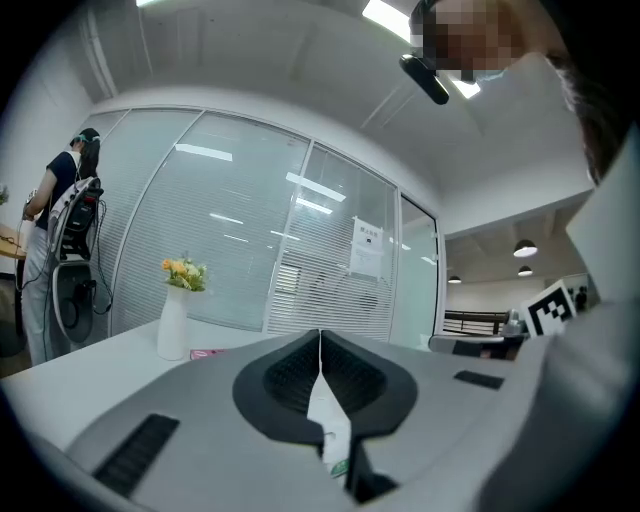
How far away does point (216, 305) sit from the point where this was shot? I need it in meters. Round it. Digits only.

0.77

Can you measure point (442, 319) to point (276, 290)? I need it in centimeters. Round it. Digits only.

212

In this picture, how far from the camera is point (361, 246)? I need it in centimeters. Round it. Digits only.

124

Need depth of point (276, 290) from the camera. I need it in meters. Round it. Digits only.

0.92

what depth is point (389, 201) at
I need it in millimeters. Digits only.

1514

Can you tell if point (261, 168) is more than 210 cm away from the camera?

No.

